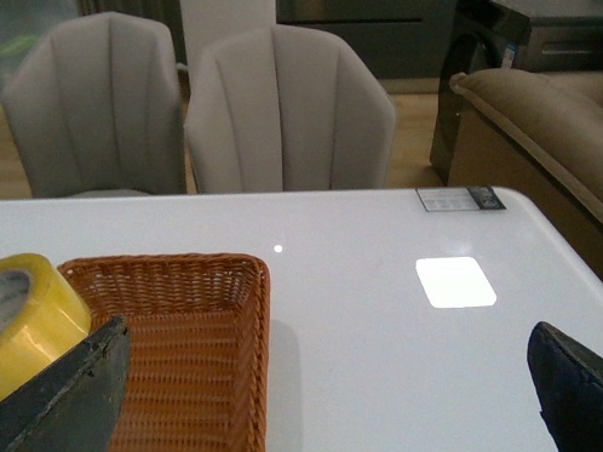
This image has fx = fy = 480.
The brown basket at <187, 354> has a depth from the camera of 50 cm.
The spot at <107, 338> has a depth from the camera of 9 cm.
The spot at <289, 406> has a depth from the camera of 47 cm.
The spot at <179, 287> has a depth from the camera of 55 cm.
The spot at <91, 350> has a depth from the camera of 8 cm.
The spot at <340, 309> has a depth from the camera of 59 cm.
